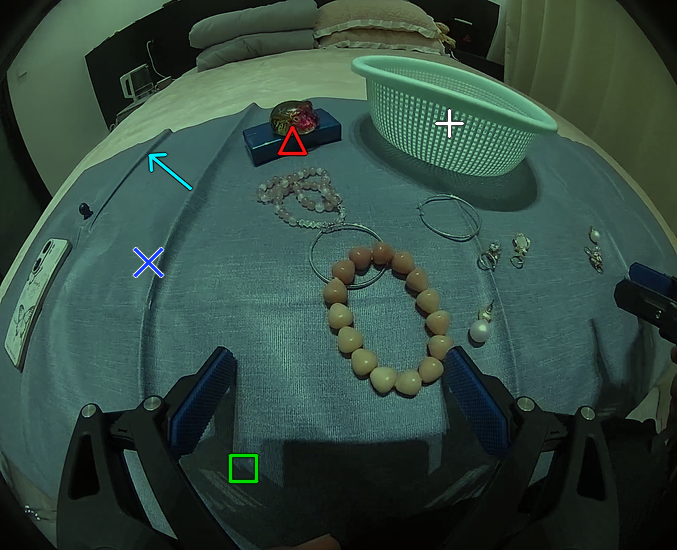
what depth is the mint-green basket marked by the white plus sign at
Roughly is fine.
15 cm
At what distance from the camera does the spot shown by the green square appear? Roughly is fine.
9 cm
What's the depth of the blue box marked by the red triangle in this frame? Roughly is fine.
21 cm
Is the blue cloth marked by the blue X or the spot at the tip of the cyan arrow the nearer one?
the blue cloth marked by the blue X
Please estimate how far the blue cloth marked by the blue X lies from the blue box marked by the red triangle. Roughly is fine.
16 cm
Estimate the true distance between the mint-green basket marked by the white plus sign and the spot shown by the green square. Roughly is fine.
23 cm
